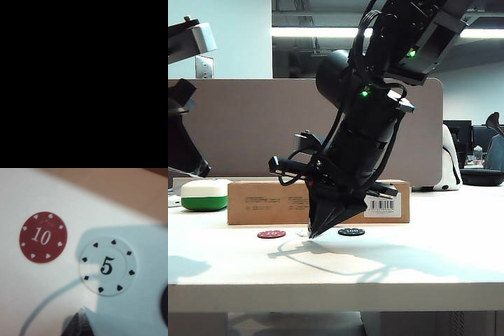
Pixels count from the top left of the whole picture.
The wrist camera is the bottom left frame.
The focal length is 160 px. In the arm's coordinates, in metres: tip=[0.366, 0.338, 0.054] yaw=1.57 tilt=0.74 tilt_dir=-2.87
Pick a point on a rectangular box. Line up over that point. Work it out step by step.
Rectangular box: at (149, 196)
Where the gripper would land: (86, 309)
Offset right in the image ≈ 0.042 m
Offset up in the image ≈ 0.075 m
Image right, in the arm's axes = (cos(yaw), sin(yaw)) = (cos(1.57), sin(1.57)) = (0.001, 1.000)
Image up, in the arm's axes = (-sin(yaw), cos(yaw)) = (-1.000, 0.001)
Move = offset right × image right + offset up × image up = 0.042 × (0.001, 1.000) + 0.075 × (-1.000, 0.001) = (-0.075, 0.042) m
Goal = tip + move = (0.366, 0.338) + (-0.075, 0.042) = (0.291, 0.380) m
Distance to move = √((-0.075)² + 0.042²) = 0.086 m
Lined up to begin with (within 0.02 m)? 0.086 ≥ 0.02, so no
